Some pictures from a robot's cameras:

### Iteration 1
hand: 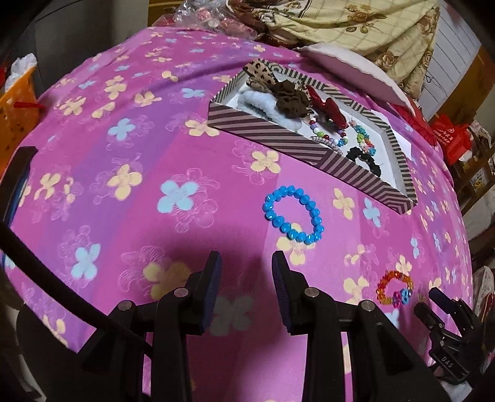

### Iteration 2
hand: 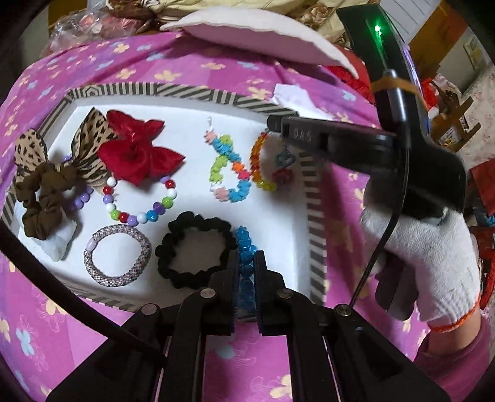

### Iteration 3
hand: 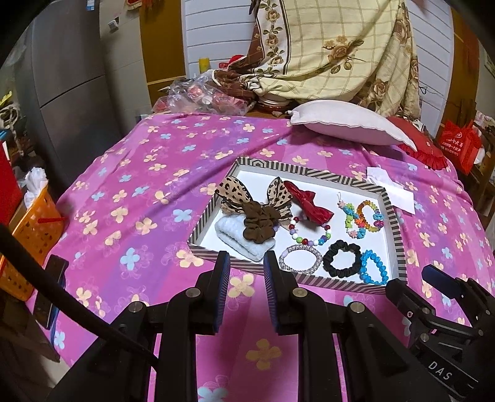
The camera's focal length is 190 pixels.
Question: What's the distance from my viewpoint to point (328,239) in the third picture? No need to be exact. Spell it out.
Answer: Twenty-nine centimetres.

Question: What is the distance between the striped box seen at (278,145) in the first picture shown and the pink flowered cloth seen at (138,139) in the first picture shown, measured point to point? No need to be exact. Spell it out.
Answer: Seventeen centimetres.

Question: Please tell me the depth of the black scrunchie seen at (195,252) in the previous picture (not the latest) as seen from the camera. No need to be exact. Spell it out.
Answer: Fifteen centimetres.

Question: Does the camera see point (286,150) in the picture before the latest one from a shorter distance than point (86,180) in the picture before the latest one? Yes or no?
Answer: No.

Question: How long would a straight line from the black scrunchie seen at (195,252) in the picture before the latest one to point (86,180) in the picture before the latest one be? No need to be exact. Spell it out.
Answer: Thirteen centimetres.

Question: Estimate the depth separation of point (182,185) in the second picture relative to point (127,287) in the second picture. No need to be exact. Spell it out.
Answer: Five centimetres.

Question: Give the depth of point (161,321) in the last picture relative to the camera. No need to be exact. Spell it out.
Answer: Seven centimetres.

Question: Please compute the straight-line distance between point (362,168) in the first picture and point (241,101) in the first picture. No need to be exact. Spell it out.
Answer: Eighteen centimetres.

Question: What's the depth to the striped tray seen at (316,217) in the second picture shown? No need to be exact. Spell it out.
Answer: Seventeen centimetres.

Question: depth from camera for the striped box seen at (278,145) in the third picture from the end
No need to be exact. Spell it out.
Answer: Twenty-two centimetres.

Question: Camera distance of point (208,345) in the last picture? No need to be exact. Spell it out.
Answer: Nineteen centimetres.

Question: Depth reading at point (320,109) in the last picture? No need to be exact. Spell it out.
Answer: Forty-six centimetres.

